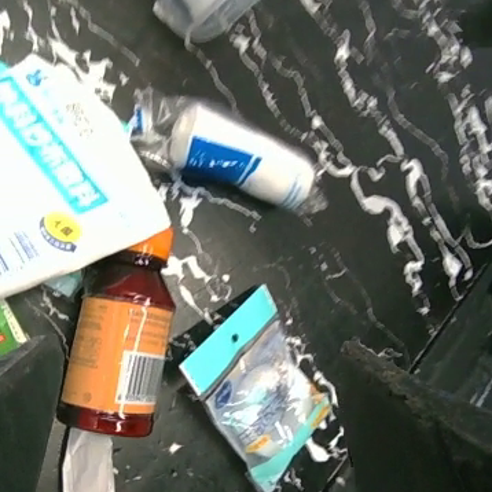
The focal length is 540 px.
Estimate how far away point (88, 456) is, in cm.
25.0
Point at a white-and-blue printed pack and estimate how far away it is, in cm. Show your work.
Position in the image: (261, 403)
Edges: (220, 325), (300, 447)
Apparent span = √((300 - 220)² + (447 - 325)²) = 146 px
Real span ≈ 8.5 cm
Depth = focal length × real span / apparent span = 540 × 8.5 / 146 = 31.4 cm
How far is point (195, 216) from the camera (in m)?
0.30
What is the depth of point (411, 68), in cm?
39.1
